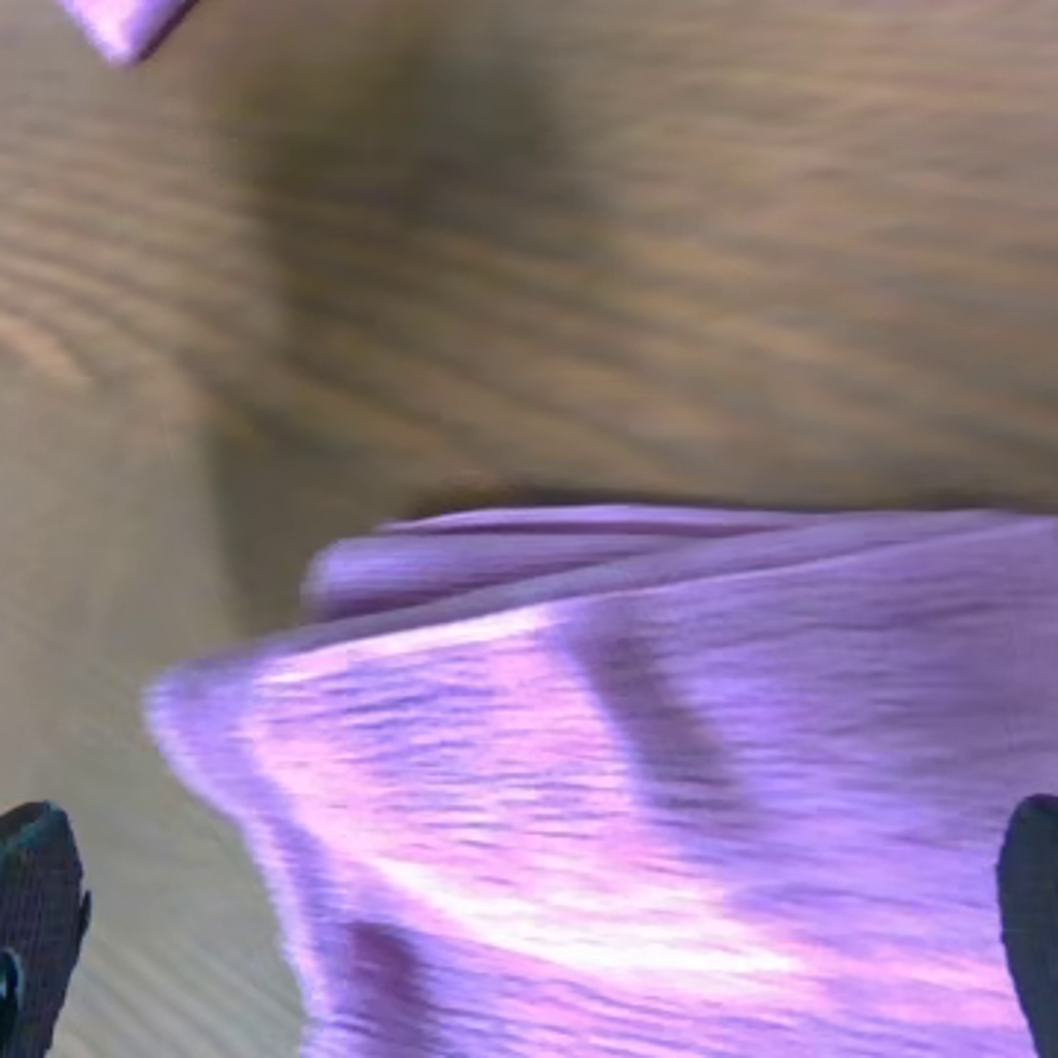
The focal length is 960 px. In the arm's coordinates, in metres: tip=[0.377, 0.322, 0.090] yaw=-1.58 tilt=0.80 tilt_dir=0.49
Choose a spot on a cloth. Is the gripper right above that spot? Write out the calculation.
Cloth: at (636, 753)
Where the gripper would land: (732, 830)
Offset right in the image ≈ -0.015 m
Offset up in the image ≈ 0.013 m
Image right, in the arm's axes = (cos(yaw), sin(yaw)) = (cos(-1.58), sin(-1.58)) = (-0.009, -1.000)
Image up, in the arm's axes = (-sin(yaw), cos(yaw)) = (1.000, -0.009)
Move = offset right × image right + offset up × image up = -0.015 × (-0.009, -1.000) + 0.013 × (1.000, -0.009) = (0.013, 0.015) m
Goal = tip + move = (0.377, 0.322) + (0.013, 0.015) = (0.390, 0.337) m
Length of the move = √(0.013² + 0.015²) = 0.01985 m
Lined up (within 0.02 m)? 0.01985 < 0.02, so yes
